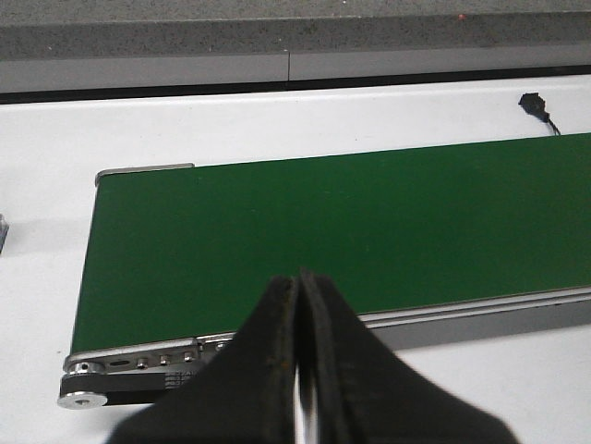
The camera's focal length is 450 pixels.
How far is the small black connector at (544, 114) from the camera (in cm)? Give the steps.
Actual span ≈ 5.5 cm
Opposite edges: (524, 94), (558, 128)
Span in pixels = √((558 − 524)² + (128 − 94)²) = 48 px
Depth = focal length × actual span ÷ span in pixels = 450 × 5.5 ÷ 48 = 51.6 cm
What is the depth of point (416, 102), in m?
0.554
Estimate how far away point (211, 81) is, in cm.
54.8
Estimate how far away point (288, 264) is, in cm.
32.8
